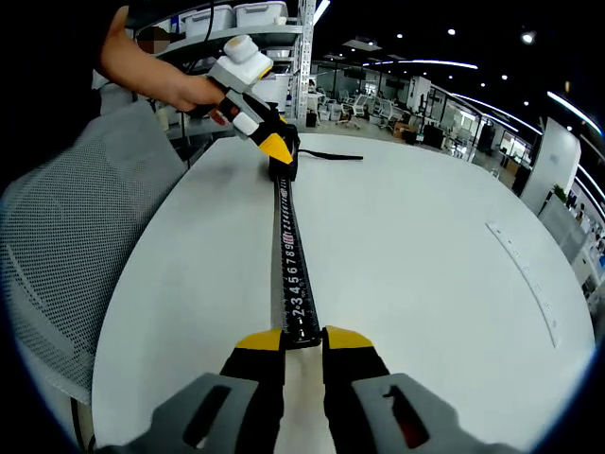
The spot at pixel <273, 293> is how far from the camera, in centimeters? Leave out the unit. 16.7
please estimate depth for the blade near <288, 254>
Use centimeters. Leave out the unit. 17.9
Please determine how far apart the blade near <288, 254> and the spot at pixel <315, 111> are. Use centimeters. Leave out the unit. 451.6
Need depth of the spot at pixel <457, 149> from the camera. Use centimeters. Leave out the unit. 386.8
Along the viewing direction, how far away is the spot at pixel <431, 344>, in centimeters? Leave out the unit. 13.1
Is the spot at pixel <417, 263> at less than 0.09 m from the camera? No
